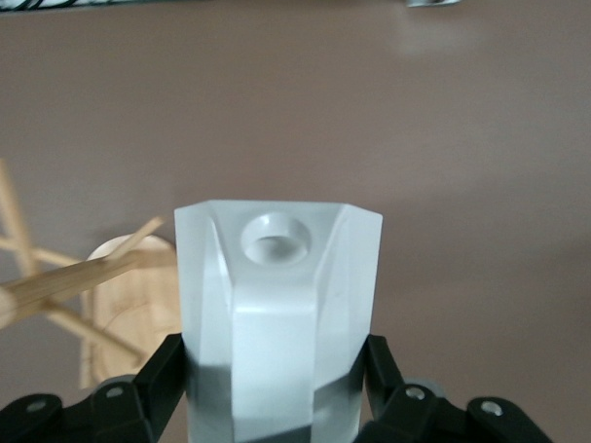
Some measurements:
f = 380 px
Can you measure the rack at column 73, row 283 to the cup at column 277, row 306? (Unit: cm) Return JSON.
=> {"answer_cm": 24.8}
In terms of distance from the camera, does the rack at column 73, row 283 exceed the spot at column 348, row 346? Return JSON.
=> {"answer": true}
Say which is nearer to the lens: the spot at column 374, row 400 or the spot at column 276, row 348. Return JSON.
=> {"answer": "spot at column 276, row 348"}
How far away from the viewer does the spot at column 329, row 11 sit? (Unit: cm) Return JSON.
=> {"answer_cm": 53.4}
